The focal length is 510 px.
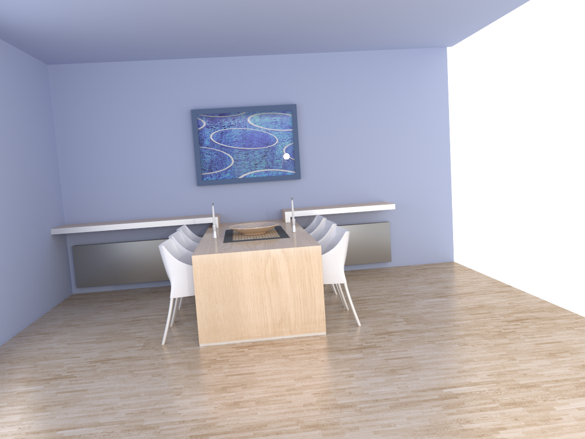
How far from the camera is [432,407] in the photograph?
2.74 m

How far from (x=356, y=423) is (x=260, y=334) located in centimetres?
149

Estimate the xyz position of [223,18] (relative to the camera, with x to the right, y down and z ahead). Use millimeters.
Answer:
(-617, -1789, 4501)

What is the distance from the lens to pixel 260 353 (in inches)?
146

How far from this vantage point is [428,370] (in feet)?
10.6

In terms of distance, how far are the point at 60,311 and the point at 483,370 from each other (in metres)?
4.19

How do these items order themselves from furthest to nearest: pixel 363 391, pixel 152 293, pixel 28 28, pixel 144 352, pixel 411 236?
pixel 411 236 → pixel 152 293 → pixel 28 28 → pixel 144 352 → pixel 363 391

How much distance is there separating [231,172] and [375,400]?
3798mm

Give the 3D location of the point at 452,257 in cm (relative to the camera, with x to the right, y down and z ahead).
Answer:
(206, 49, 654)

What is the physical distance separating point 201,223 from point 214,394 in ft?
9.50

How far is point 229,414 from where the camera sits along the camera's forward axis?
2.81 meters

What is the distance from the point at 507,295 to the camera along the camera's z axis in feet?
15.8

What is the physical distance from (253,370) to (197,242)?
2.46 metres

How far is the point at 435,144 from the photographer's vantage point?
6378 millimetres

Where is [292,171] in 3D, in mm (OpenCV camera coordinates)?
(-3, -580, 6164)

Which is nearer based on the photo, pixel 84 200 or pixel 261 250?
pixel 261 250

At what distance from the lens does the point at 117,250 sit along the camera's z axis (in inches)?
238

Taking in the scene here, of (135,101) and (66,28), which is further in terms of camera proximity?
(135,101)

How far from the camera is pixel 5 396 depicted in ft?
10.7

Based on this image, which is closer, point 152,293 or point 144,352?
point 144,352

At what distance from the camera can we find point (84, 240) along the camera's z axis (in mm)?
6064

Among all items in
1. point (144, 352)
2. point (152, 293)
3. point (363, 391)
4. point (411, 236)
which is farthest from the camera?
point (411, 236)

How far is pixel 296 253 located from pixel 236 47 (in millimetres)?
2788
